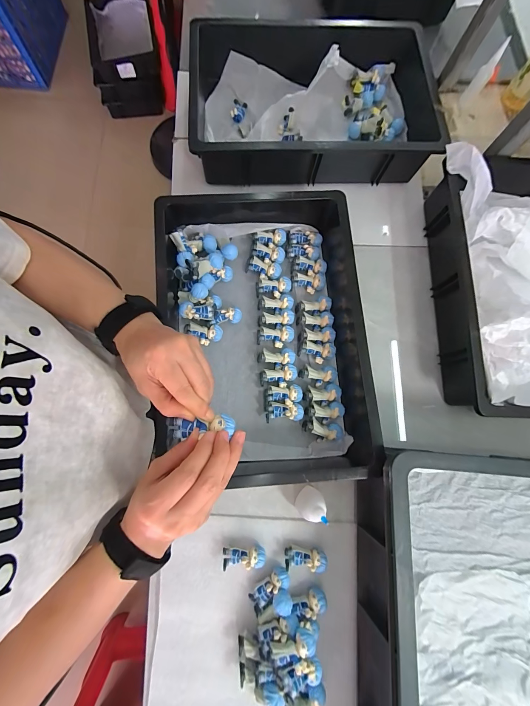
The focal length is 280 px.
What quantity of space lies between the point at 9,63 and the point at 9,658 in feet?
7.824

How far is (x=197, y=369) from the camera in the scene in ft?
0.798

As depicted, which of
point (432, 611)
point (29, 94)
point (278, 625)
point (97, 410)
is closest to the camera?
point (97, 410)

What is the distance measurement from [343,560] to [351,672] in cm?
15.0

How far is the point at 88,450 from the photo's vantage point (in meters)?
0.231

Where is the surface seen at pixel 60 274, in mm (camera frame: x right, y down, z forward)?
(-215, -81, 278)

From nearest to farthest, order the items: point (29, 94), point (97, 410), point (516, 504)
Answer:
point (97, 410), point (516, 504), point (29, 94)

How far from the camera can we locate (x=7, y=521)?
163 millimetres

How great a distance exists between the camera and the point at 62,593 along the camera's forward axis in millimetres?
225

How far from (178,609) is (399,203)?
0.812 m

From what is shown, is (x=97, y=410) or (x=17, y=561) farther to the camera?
(x=97, y=410)

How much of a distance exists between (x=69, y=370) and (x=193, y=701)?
50.2 centimetres

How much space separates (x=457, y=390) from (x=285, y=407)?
29.3 centimetres

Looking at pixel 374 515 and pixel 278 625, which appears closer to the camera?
pixel 278 625

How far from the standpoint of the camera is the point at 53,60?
1.522m

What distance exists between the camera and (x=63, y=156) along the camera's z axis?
5.061 ft

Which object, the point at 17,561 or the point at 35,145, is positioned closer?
the point at 17,561

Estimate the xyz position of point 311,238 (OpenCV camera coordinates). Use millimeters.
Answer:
(81, -208, 527)

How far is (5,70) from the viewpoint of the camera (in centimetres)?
141.7

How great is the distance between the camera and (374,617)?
377 millimetres

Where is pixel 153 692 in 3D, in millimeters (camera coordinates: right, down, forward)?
(-160, 480, 372)

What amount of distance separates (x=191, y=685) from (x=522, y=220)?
0.854m

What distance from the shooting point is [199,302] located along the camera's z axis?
46.8 centimetres
